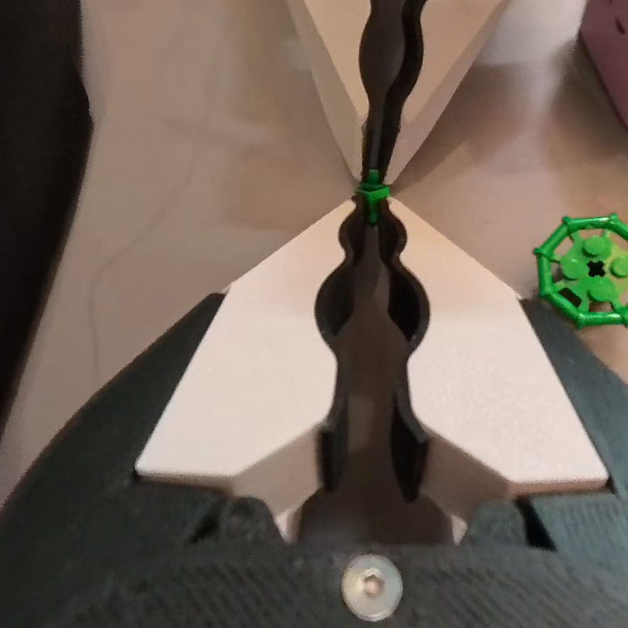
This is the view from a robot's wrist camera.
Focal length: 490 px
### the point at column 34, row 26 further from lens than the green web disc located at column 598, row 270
Yep.

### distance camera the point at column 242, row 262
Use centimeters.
16.6 centimeters.

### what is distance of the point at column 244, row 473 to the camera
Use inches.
2.7 inches.

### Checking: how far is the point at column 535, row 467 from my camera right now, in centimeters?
6.5 centimeters.

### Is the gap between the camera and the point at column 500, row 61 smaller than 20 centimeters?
Yep.

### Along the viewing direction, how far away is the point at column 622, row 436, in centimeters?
6.7 centimeters.

